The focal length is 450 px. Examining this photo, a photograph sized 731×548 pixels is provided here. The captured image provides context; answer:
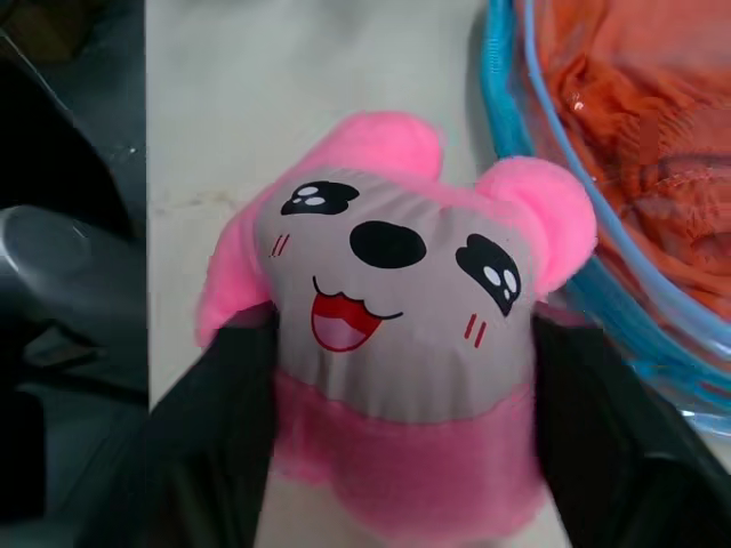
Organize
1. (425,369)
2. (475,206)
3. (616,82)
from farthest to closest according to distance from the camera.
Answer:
(616,82)
(475,206)
(425,369)

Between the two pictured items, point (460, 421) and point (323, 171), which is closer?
point (460, 421)

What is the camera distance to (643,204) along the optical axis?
0.16 m

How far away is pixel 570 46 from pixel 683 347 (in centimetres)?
14.5

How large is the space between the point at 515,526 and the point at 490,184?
0.253 feet

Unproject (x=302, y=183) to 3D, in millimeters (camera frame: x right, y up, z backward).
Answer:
(-13, 20, -101)

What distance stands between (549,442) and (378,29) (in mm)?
269

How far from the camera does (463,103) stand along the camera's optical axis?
0.761 feet

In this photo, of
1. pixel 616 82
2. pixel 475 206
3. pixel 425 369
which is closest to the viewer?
pixel 425 369

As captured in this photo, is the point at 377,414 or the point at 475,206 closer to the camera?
the point at 377,414

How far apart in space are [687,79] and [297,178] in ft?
0.58

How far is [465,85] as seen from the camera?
0.24 meters

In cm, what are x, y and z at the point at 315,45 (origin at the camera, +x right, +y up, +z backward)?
(-2.8, 13.9, -27.3)

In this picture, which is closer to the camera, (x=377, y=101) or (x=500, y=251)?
(x=500, y=251)

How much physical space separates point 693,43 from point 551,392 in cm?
20.2

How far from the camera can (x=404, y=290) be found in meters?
0.08

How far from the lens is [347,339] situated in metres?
0.08

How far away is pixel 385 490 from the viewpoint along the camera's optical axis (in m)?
0.08

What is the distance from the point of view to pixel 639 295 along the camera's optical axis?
0.14m

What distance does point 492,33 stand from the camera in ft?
0.72

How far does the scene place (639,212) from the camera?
159mm

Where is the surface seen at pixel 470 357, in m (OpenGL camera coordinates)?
(0.018, -0.014, -0.074)

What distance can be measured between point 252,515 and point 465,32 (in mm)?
276
